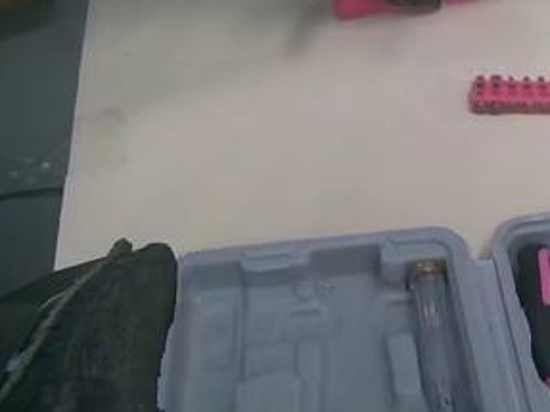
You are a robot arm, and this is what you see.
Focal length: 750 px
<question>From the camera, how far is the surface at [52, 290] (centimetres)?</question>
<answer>7.6 cm.</answer>
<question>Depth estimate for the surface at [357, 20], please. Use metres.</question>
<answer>0.434 m.</answer>
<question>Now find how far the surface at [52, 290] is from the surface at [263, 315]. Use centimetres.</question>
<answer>21.6 cm.</answer>
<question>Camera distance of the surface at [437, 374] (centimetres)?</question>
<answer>25.6 cm.</answer>
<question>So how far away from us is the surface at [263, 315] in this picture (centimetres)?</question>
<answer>28.9 cm.</answer>
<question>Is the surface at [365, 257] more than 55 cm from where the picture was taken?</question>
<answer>Nope.</answer>
